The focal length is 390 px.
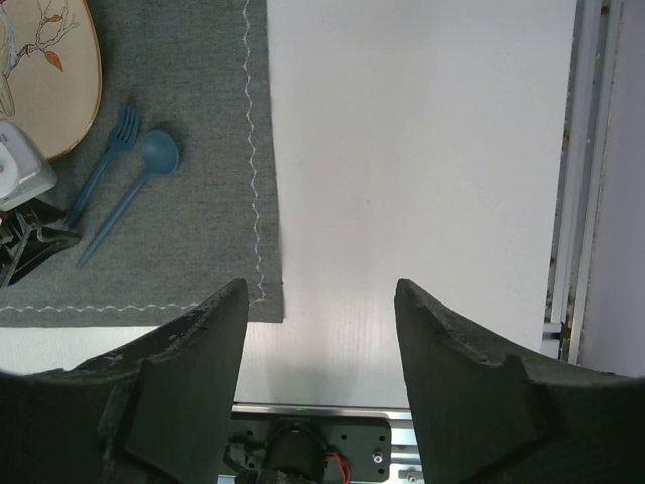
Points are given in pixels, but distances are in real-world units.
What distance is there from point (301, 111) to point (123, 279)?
25.1 centimetres

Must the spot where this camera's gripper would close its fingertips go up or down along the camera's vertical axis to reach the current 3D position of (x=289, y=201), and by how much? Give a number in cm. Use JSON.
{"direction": "up", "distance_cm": 5.6}

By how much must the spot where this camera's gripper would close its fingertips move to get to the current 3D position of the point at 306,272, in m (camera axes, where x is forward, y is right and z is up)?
(0.245, -0.017, -0.014)

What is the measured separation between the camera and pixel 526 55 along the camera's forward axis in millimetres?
348

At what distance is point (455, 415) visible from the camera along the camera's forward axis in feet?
0.27

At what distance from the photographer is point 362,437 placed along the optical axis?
418mm

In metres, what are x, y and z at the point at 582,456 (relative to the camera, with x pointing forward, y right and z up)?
(0.048, 0.032, -0.027)

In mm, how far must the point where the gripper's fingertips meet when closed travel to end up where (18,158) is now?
224

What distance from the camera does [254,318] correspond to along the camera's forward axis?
0.40 m

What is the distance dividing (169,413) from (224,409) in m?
0.04

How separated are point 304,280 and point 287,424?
6.03 inches

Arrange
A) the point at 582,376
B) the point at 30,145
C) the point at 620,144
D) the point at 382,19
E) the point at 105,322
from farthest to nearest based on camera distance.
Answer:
the point at 105,322 > the point at 620,144 > the point at 382,19 > the point at 30,145 > the point at 582,376

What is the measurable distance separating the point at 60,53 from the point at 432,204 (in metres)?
0.37

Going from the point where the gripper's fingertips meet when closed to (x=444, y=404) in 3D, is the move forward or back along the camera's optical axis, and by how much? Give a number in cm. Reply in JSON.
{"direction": "back", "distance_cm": 5.9}

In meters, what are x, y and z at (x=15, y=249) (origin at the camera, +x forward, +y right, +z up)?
(0.316, -0.252, -0.006)

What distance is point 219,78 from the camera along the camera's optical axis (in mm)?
365

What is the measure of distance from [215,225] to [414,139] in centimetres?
20.9

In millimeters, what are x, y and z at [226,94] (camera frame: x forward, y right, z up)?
(367, -93, 138)

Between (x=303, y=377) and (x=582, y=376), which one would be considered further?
(x=303, y=377)

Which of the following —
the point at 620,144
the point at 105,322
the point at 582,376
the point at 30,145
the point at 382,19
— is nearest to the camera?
the point at 582,376

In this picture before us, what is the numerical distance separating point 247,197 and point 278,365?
0.18 metres

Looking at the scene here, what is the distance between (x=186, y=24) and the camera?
0.36 metres

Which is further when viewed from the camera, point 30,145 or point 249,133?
point 249,133

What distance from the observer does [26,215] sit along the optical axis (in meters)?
0.32

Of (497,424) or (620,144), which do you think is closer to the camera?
(497,424)

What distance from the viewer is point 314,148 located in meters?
0.37

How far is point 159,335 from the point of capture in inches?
3.63
